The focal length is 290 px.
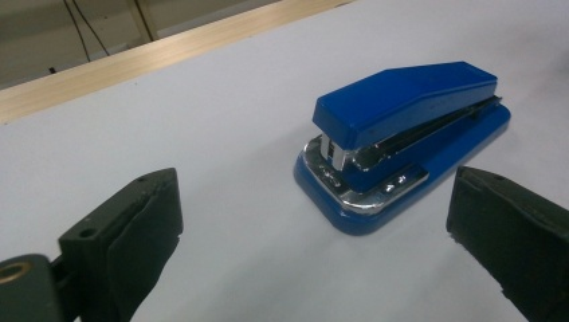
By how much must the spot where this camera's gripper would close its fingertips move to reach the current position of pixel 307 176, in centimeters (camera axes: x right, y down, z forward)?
(0.2, 0.0, 3.8)

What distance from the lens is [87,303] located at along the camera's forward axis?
2.38 inches

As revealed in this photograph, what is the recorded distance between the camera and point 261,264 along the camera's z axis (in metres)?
0.13

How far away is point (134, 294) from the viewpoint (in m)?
0.07

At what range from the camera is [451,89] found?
0.13 m

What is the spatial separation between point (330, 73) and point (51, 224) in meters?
0.20

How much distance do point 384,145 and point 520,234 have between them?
0.252 feet

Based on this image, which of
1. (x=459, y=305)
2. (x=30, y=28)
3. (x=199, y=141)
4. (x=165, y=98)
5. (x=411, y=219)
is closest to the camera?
(x=459, y=305)

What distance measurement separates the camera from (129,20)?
115.2 cm

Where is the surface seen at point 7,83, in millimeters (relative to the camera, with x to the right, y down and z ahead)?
(-968, -270, 1011)

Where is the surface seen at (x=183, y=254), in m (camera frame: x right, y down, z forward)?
(-0.048, 0.044, 0.138)

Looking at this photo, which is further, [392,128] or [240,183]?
[240,183]

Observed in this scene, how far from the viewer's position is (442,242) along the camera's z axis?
0.445 feet

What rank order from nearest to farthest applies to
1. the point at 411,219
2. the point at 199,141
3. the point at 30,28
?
the point at 411,219, the point at 199,141, the point at 30,28

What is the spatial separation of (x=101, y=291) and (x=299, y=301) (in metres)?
0.08

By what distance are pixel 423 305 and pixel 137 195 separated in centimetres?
11.6

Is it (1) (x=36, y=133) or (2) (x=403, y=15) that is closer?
(1) (x=36, y=133)

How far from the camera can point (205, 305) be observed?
123 mm

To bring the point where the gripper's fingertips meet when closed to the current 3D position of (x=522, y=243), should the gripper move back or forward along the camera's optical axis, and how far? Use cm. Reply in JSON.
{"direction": "back", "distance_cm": 4.6}

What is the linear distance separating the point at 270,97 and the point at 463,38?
0.604ft

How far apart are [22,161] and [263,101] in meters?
0.16

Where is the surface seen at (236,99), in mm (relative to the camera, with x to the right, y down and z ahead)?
(-35, -45, 213)

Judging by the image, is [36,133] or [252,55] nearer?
[36,133]

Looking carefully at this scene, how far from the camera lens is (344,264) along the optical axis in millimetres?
131

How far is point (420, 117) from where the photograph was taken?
129mm

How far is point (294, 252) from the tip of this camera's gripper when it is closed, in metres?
0.04

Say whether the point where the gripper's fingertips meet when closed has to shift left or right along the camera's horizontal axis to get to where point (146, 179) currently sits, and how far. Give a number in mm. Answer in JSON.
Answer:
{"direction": "left", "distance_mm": 49}
